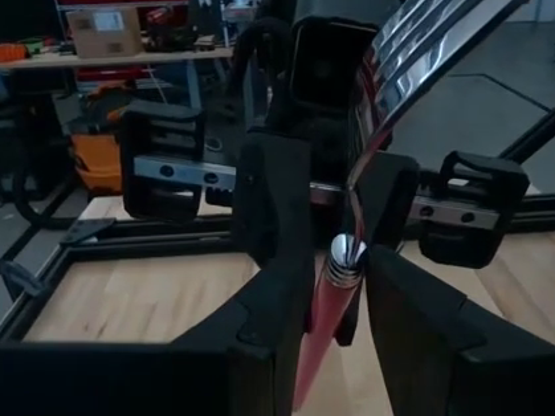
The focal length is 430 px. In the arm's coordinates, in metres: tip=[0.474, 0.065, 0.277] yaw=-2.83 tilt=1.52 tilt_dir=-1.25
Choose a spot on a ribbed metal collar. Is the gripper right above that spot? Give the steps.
Ribbed metal collar: at (346, 259)
Where the gripper would land: (342, 271)
Gap right in the image: about 0.002 m
Gap up in the image: about 0.004 m
Image right, in the arm's axes = (cos(yaw), sin(yaw)) = (cos(-2.83), sin(-2.83)) = (-0.952, -0.307)
Image up, in the arm's axes = (-sin(yaw), cos(yaw)) = (0.307, -0.952)
Move = gap right * image right + gap up * image up = 0.002 * (-0.952, -0.307) + 0.004 * (0.307, -0.952) = (-0.001, -0.004) m
Goal = tip + move = (0.474, 0.065) + (-0.001, -0.004) = (0.473, 0.061) m
Length of the move = sqrt((-0.001)^2 + (-0.004)^2) = 0.004 m
Lined up (within 0.02 m)? 0.004 < 0.02, so yes
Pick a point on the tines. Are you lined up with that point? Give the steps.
Tines: at (458, 5)
Where the gripper would land: (342, 271)
Gap right in the image: about 0.023 m
Gap up in the image: about -0.006 m (as if seen from straight overhead; perspective puts the point's pixel above the landing spot)
Image right, in the arm's axes = (cos(yaw), sin(yaw)) = (cos(-2.83), sin(-2.83)) = (-0.952, -0.307)
Image up, in the arm's axes = (-sin(yaw), cos(yaw)) = (0.307, -0.952)
Move = gap right * image right + gap up * image up = 0.023 * (-0.952, -0.307) + (-0.006) * (0.307, -0.952) = (-0.024, -0.001) m
Goal = tip + move = (0.474, 0.065) + (-0.024, -0.001) = (0.450, 0.064) m
Length of the move = sqrt((-0.024)^2 + (-0.001)^2) = 0.024 m
Lined up (within 0.02 m)? 0.024 >= 0.02, so no
